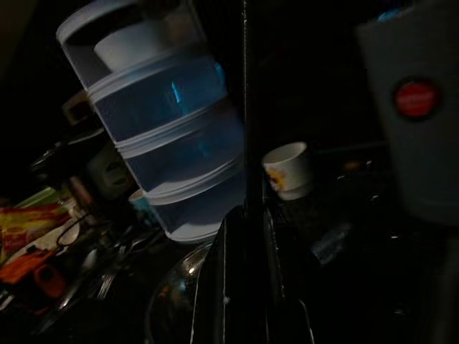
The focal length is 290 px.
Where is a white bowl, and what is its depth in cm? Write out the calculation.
Location: (139, 42)
Edge pixels: (100, 58), (167, 31)
Apparent span = sqrt((167 - 100)^2 + (58 - 31)^2) = 72 px
Real span ≈ 13.7 cm
Depth = focal length * real span / apparent span = 290 * 13.7 / 72 = 55.2 cm
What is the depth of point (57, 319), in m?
0.54
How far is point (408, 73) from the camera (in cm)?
29.1
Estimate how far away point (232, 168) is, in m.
0.55
